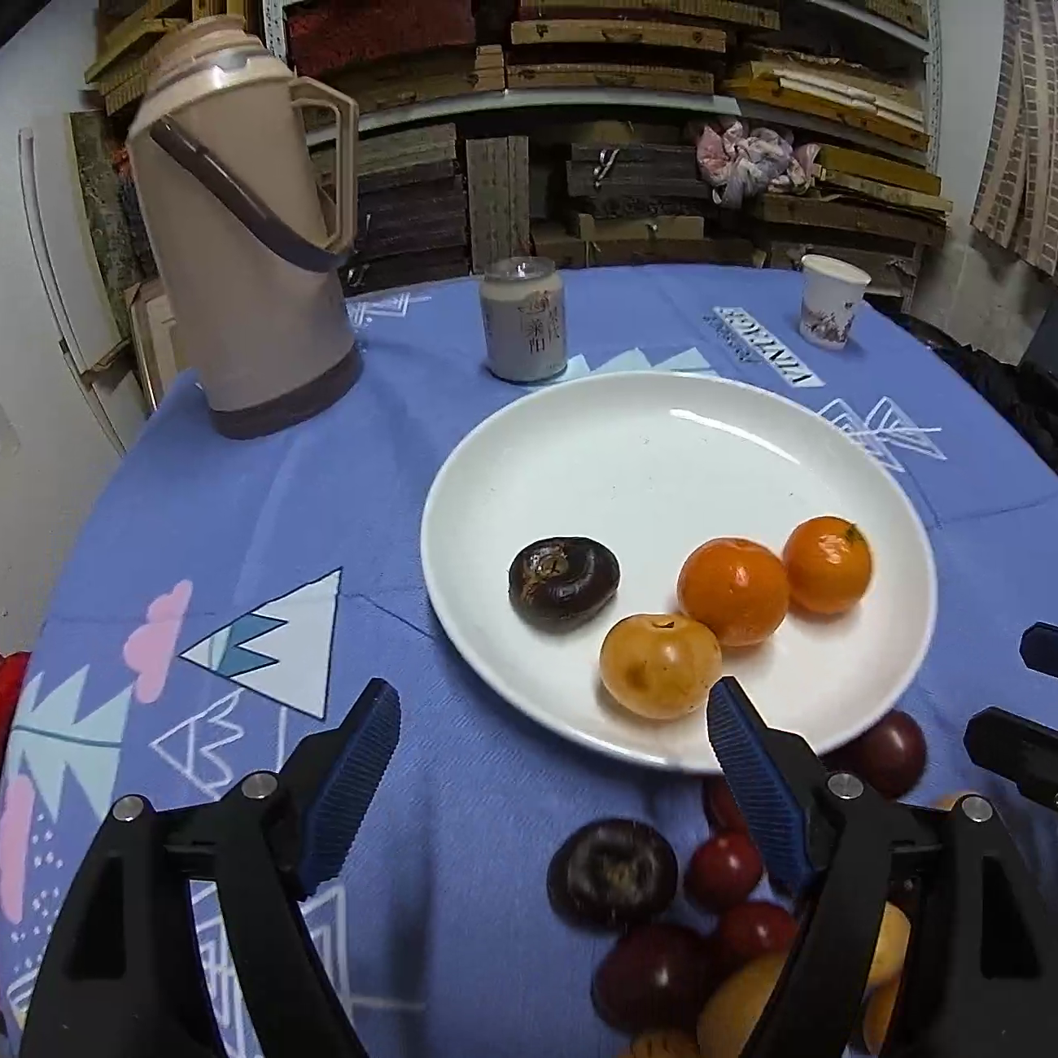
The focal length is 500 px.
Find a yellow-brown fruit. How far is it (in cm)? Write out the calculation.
Pixel: (661, 666)
Endpoints: (599, 667), (721, 667)
Size in the image = 721 - 599 = 122 px
Real size ≈ 4.4 cm
Distance from the camera = focal length × real size / size in the image = 500 × 4.4 / 122 = 18.0 cm
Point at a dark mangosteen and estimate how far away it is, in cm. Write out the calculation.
Pixel: (563, 583)
Endpoints: (508, 586), (618, 582)
Size in the image = √((618 - 508)² + (586 - 582)²) = 110 px
Real size ≈ 4.8 cm
Distance from the camera = focal length × real size / size in the image = 500 × 4.8 / 110 = 21.8 cm
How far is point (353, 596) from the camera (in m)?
0.25
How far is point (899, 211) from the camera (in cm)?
96.4
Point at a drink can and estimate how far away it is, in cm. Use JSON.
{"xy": [525, 320], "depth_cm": 33.9}
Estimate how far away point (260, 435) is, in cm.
36.8
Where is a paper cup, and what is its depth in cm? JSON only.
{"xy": [830, 302], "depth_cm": 38.9}
